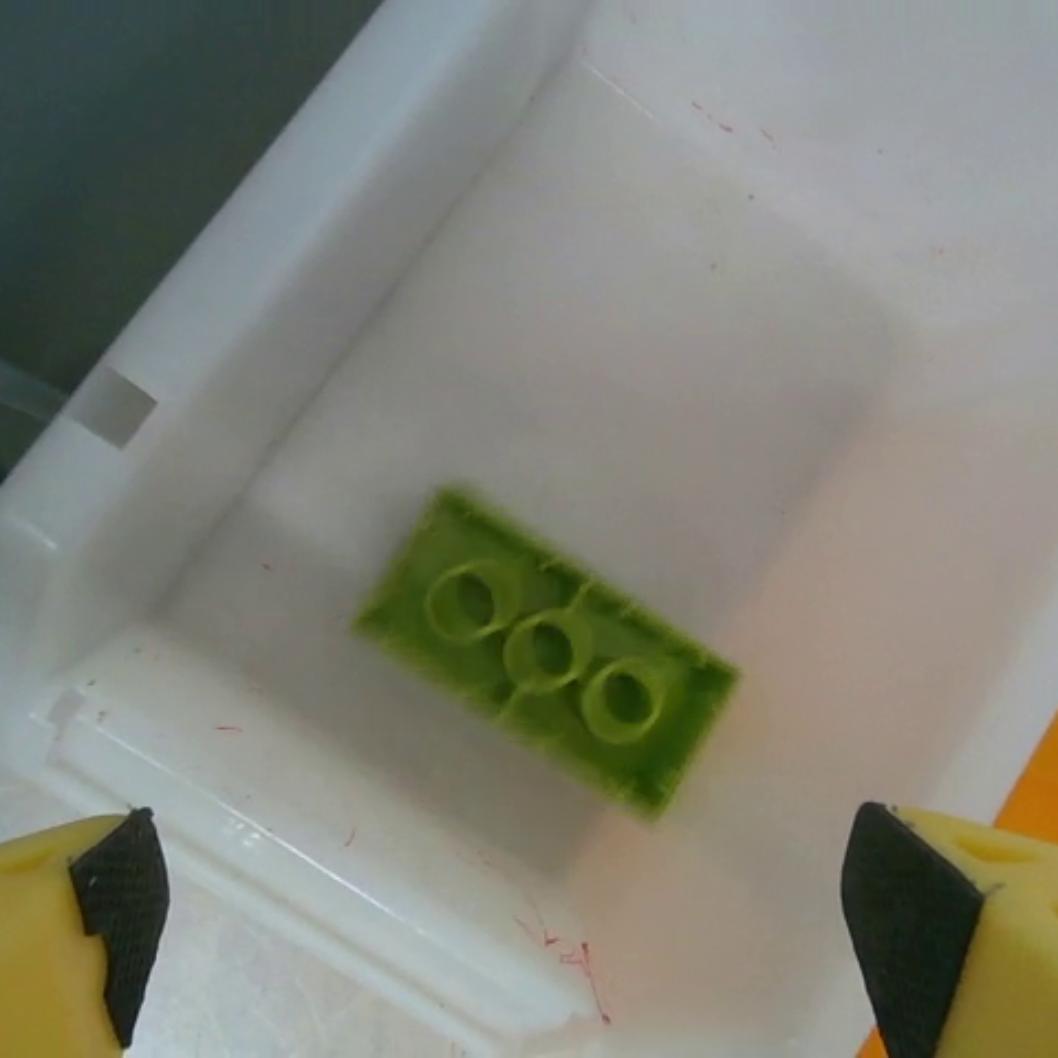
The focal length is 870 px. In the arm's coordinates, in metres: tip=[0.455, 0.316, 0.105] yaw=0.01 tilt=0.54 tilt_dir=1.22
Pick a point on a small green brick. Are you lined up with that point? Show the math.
Small green brick: at (483, 607)
Where the gripper would land: (417, 729)
Offset right in the picture ≈ 0.010 m
Offset up in the picture ≈ 0.025 m
Picture right, in the arm's axes = (cos(yaw), sin(yaw)) = (cos(0.01), sin(0.01)) = (1.000, 0.010)
Picture up, in the arm's axes = (-sin(yaw), cos(yaw)) = (-0.010, 1.000)
Move = offset right × picture right + offset up × picture up = 0.010 × (1.000, 0.010) + 0.025 × (-0.010, 1.000) = (0.010, 0.025) m
Target = tip + move = (0.455, 0.316) + (0.010, 0.025) = (0.465, 0.341) m
Distance to move = √(0.010² + 0.025²) = 0.027 m
Lined up (within 0.02 m)? 0.027 ≥ 0.02, so no
